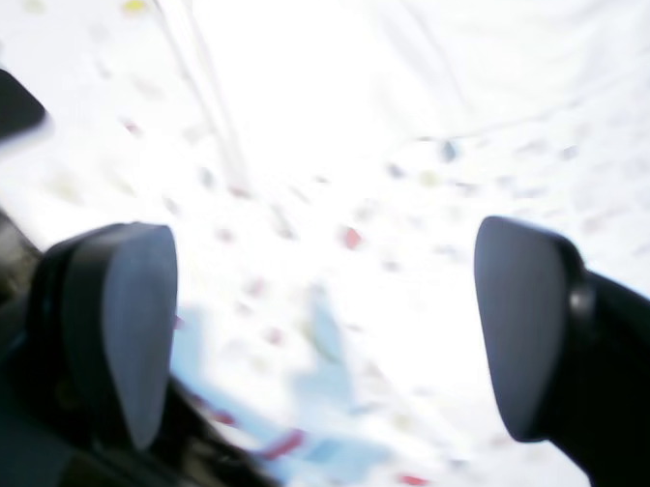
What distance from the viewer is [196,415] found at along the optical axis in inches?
8.82

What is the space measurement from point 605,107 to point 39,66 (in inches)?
13.46

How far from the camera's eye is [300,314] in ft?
0.821

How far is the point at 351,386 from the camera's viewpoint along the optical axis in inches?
10.07

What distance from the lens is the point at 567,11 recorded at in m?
0.363

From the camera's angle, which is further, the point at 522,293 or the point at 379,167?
the point at 379,167

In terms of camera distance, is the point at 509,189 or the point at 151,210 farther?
the point at 509,189

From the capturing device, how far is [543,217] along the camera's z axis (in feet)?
1.078

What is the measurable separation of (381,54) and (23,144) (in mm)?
183

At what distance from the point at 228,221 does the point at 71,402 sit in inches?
6.46

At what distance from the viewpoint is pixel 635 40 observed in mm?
390

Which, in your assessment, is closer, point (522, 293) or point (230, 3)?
point (522, 293)

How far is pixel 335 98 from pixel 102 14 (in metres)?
0.114

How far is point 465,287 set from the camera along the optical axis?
296 mm

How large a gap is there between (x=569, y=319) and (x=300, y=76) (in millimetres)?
219

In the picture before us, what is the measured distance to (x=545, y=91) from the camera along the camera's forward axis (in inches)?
13.59

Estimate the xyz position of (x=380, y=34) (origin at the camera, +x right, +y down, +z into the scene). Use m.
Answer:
(0.030, -0.114, 0.295)

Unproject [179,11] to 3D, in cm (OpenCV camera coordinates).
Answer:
(-6.7, -10.7, 24.8)

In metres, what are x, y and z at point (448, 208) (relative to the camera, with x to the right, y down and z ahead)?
(0.069, -0.019, 0.299)

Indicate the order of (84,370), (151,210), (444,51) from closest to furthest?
(84,370)
(151,210)
(444,51)

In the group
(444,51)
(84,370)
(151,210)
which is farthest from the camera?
(444,51)

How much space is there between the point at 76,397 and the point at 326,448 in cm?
18.5

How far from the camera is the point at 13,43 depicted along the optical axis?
0.215 meters
